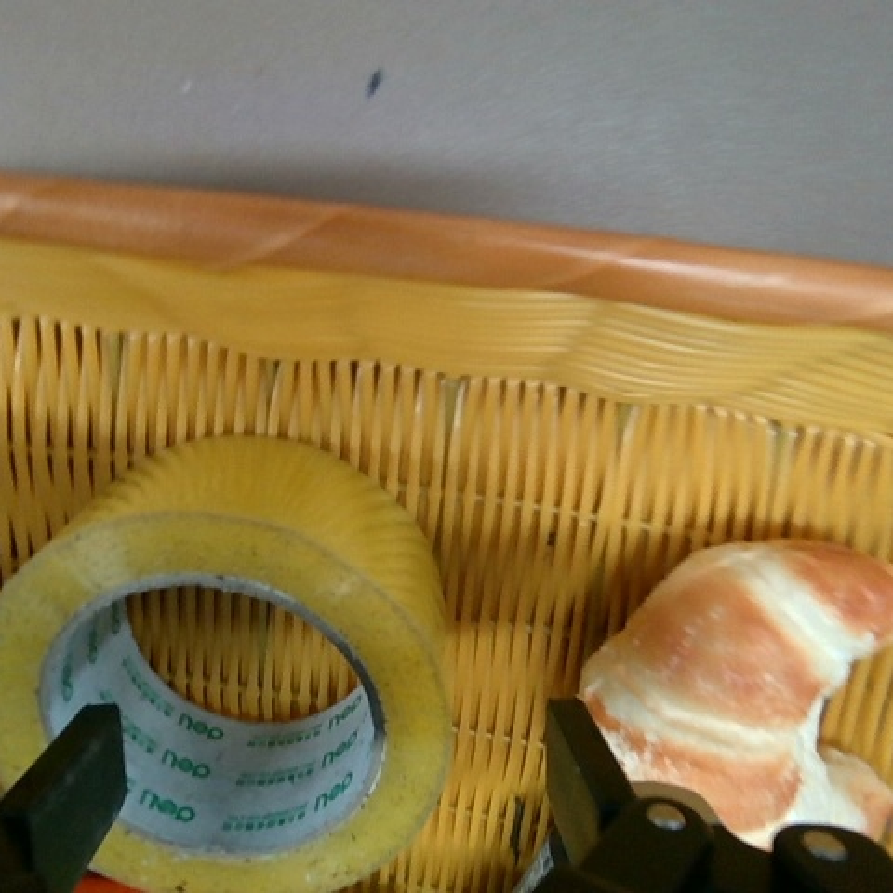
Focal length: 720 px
Query: What's the sideways correction so the jaws line up with the yellow basket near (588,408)? Give it in inches.
Result: My estimate is 2.5 inches to the right.
Query: Find the left/right offset of the tape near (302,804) relative to the tips of the gripper. Give it in inches.
Result: Looks like 0.4 inches to the left.
Query: Measure how far the yellow basket sits above or below the gripper's centerline in the wrist view. Give it in inches.
Result: Offset is 2.7 inches up.
Query: In the direction the gripper is pointing, how far off is the yellow basket? Give it in inches.
Result: 1.1 inches.
